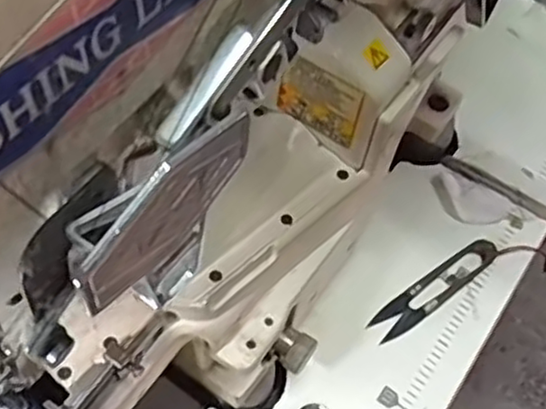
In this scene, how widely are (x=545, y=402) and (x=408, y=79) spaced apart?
1.106 metres

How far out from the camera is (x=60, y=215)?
17.7 centimetres

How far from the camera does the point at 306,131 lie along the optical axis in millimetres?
362

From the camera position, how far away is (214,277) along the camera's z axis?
12.88 inches

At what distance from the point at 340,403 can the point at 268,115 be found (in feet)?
0.582

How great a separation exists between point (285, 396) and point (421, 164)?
204 mm

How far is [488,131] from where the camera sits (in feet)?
2.078

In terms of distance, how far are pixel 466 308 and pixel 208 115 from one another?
0.324 meters

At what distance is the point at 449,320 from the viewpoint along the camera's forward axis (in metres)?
0.460

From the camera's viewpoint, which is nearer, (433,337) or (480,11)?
(480,11)

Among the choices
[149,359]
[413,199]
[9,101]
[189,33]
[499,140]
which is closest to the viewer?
[9,101]

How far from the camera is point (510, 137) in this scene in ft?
2.068

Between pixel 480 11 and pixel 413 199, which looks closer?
pixel 480 11

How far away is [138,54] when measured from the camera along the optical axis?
0.555 ft

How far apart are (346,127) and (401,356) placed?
6.64 inches

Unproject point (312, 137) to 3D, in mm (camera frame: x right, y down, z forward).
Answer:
(20, -34, 364)

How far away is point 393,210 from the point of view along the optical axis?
1.641ft

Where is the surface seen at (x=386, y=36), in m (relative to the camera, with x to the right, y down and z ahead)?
(0.052, -0.076, 0.328)

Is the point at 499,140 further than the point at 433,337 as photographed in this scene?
Yes

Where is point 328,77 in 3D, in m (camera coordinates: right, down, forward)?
(0.025, -0.058, 0.326)

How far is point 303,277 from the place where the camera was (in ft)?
1.225

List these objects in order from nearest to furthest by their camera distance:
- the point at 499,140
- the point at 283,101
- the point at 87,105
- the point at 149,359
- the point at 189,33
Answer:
the point at 87,105 < the point at 189,33 < the point at 149,359 < the point at 283,101 < the point at 499,140

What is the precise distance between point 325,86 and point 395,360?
191 mm
